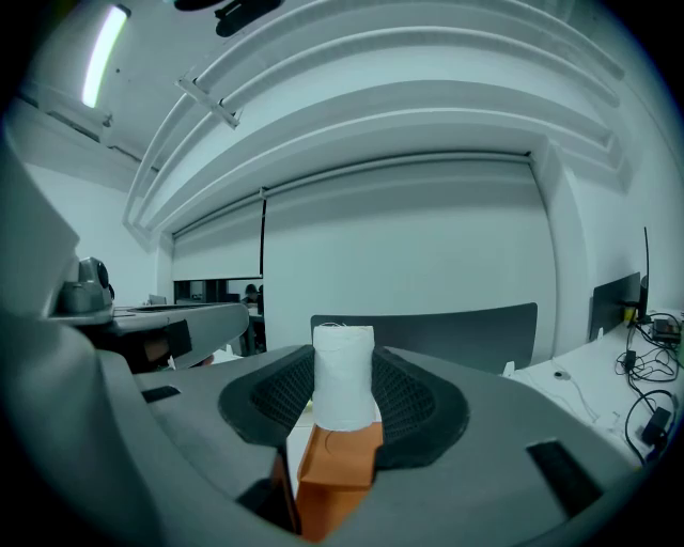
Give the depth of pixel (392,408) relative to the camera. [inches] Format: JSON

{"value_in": 3.0}

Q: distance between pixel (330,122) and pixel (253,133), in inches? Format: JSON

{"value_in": 19.3}

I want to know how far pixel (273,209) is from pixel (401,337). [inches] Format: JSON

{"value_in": 42.3}

